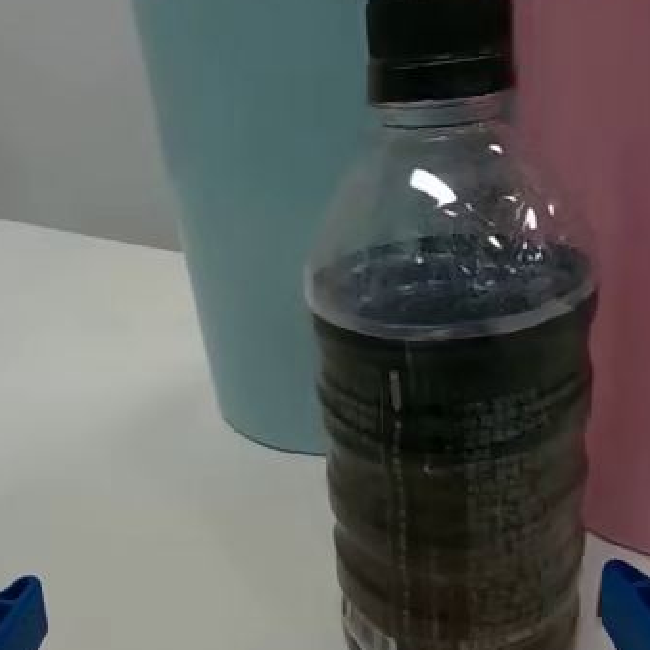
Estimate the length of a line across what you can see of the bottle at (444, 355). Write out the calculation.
Physical size ~ 5.9 cm
Endpoints: (320, 370), (587, 339)
Size in the image = sqrt((587 - 320)**2 + (370 - 339)**2) = 269 px
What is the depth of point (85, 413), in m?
0.395
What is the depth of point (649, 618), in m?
0.127
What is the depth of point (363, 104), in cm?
26.1
